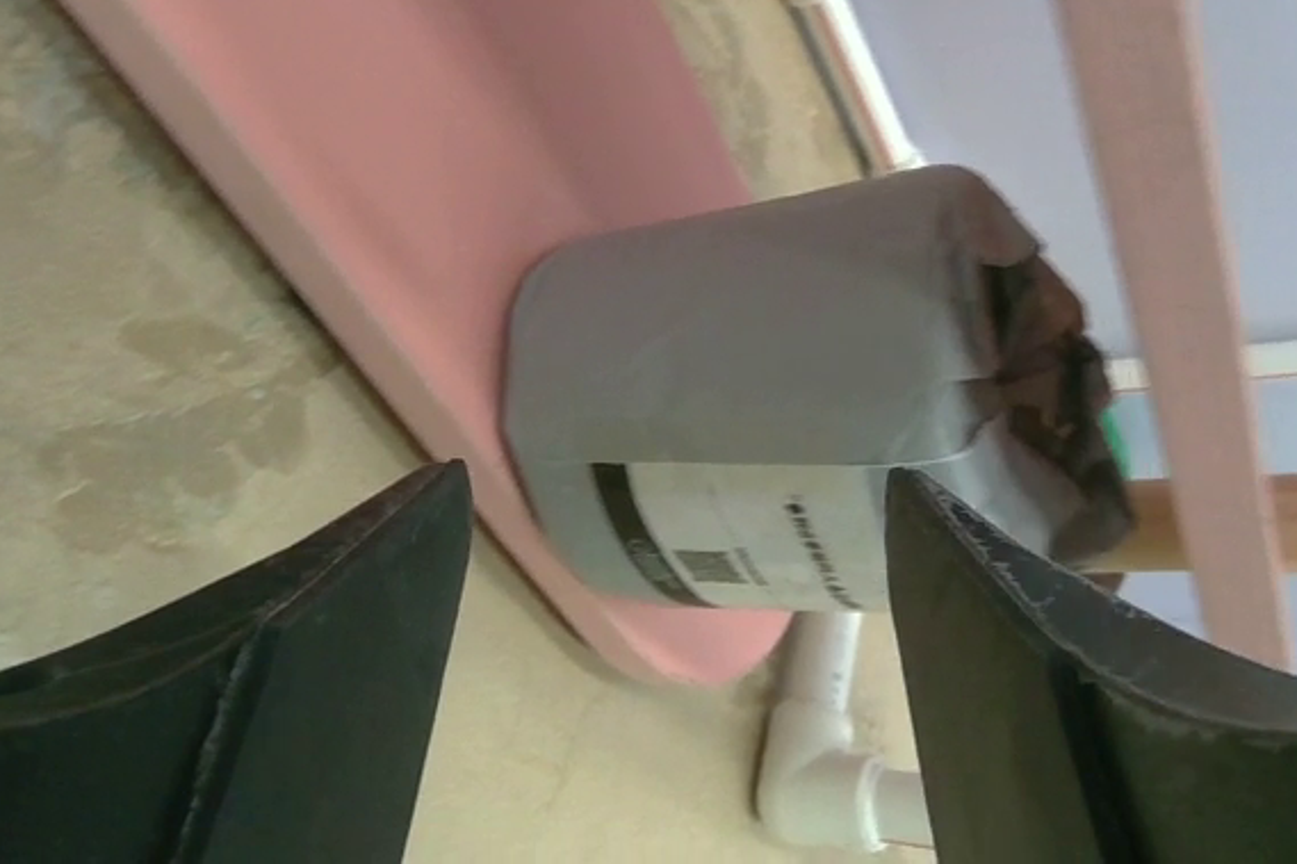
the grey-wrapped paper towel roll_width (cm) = 10
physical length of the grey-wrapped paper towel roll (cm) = 15
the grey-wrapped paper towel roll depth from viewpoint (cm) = 21
